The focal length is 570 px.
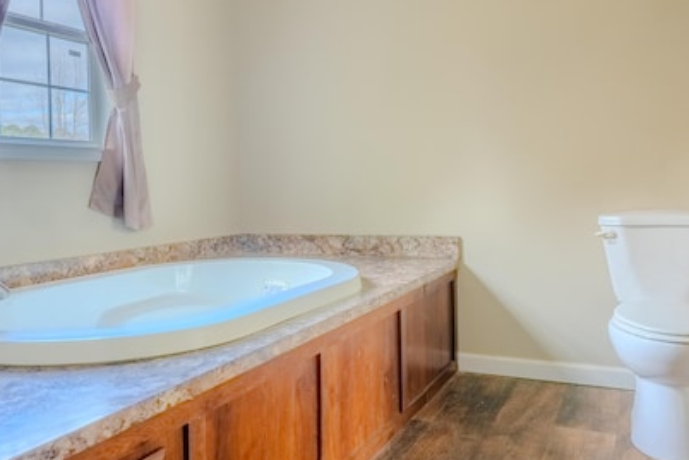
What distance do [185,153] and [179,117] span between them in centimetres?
19

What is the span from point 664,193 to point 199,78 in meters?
2.30

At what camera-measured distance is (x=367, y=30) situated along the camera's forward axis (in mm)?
2983

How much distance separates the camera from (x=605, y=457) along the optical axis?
2.05m

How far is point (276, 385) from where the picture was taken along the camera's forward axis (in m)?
1.48

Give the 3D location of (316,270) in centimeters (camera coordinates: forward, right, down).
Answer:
(242, -12, 16)

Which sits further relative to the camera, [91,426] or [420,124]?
[420,124]

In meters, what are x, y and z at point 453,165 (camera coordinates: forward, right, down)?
(2.85, 0.53, -0.32)

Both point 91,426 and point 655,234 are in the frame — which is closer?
point 91,426

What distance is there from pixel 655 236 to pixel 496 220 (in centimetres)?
69

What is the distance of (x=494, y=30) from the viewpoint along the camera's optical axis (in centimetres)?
272

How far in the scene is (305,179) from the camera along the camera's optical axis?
10.5 ft

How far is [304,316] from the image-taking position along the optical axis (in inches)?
66.3

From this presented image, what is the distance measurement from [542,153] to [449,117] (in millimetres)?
461

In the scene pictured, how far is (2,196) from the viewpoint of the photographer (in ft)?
6.76

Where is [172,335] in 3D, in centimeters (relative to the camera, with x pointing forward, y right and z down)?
(131, -40, 24)

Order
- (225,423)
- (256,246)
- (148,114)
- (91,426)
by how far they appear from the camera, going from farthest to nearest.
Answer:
1. (256,246)
2. (148,114)
3. (225,423)
4. (91,426)

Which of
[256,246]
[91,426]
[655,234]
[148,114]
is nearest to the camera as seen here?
[91,426]

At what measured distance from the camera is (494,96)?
2744mm

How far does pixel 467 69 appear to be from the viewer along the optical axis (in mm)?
2783

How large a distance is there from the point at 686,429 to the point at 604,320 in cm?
68

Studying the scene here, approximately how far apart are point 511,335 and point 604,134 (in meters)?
1.00

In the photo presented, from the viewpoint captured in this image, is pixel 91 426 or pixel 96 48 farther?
pixel 96 48
